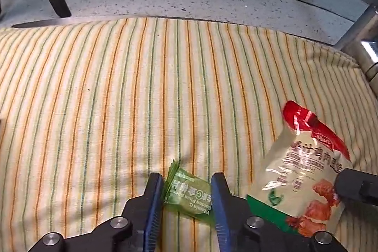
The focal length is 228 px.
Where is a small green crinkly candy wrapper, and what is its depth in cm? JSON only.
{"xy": [189, 197], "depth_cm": 12.0}
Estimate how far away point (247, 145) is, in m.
0.142
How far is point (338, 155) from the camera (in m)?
0.136
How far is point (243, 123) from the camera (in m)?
0.148
